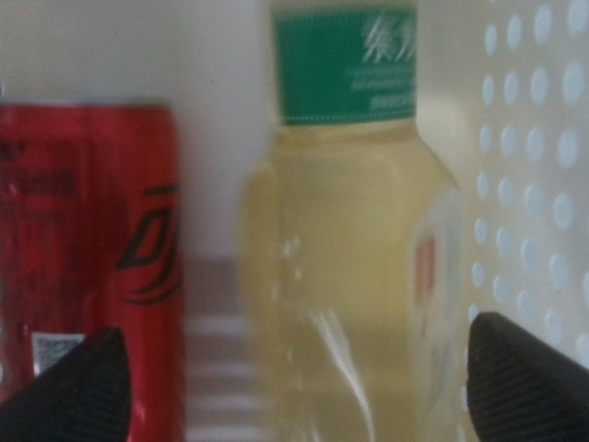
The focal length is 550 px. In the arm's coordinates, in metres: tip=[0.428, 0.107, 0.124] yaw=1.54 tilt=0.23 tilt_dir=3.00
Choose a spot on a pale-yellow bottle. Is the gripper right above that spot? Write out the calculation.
Pale-yellow bottle: pixel (354, 257)
Spot straight below the gripper: (291, 270)
Gap right in the picture ≈ 0.023 m
Gap up in the picture ≈ 0.006 m
Picture right, in the arm's axes = (cos(yaw), sin(yaw)) = (cos(1.54), sin(1.54)) = (0.031, 1.000)
Picture up, in the arm's axes = (-sin(yaw), cos(yaw)) = (-1.000, 0.031)
Move = gap right * picture right + gap up * picture up = 0.023 * (0.031, 1.000) + 0.006 * (-1.000, 0.031) = (-0.005, 0.023) m
New position = tip + move = (0.428, 0.107) + (-0.005, 0.023) = (0.423, 0.130) m
Distance to move = sqrt((-0.005)^2 + 0.023^2) = 0.024 m
Lined up (within 0.02 m)? 0.024 >= 0.02, so no
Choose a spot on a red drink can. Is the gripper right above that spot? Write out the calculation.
Red drink can: pixel (90, 233)
Spot straight below the gripper: (291, 270)
Gap right in the picture ≈ -0.067 m
Gap up in the picture ≈ 0.020 m
Picture right, in the arm's axes = (cos(yaw), sin(yaw)) = (cos(1.54), sin(1.54)) = (0.031, 1.000)
Picture up, in the arm's axes = (-sin(yaw), cos(yaw)) = (-1.000, 0.031)
Move = gap right * picture right + gap up * picture up = -0.067 * (0.031, 1.000) + 0.020 * (-1.000, 0.031) = (-0.022, -0.066) m
New position = tip + move = (0.428, 0.107) + (-0.022, -0.066) = (0.406, 0.041) m
Distance to move = sqrt((-0.022)^2 + (-0.066)^2) = 0.070 m
Lined up (within 0.02 m)? 0.070 >= 0.02, so no
